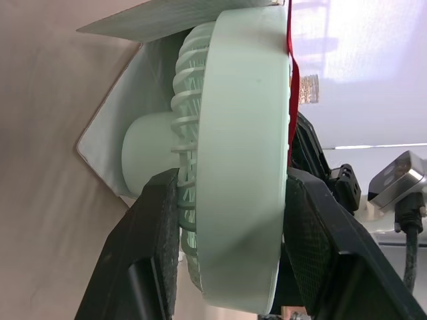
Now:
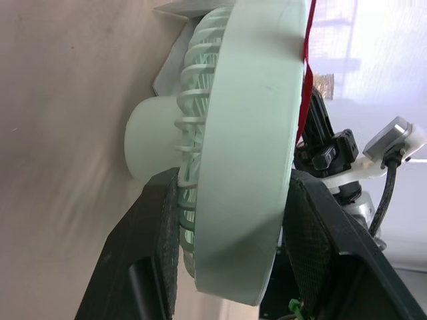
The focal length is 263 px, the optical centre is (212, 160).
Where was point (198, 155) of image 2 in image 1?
moved
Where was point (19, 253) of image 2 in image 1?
out of view
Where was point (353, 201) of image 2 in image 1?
hidden
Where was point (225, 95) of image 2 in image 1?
moved
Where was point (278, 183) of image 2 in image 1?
moved
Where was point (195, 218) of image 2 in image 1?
moved
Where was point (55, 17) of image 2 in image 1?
out of view
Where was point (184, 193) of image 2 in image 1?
moved
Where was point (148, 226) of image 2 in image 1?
on the gripper
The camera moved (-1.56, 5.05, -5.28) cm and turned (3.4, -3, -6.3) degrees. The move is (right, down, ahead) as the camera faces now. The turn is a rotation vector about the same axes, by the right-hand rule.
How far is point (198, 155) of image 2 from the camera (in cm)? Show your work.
Match in image 1: it moved, so can't triangulate
Estimated depth ≈ 8.1 cm
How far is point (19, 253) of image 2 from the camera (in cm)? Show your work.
Match in image 1: out of view, so can't triangulate
Estimated depth ≈ 10.1 cm
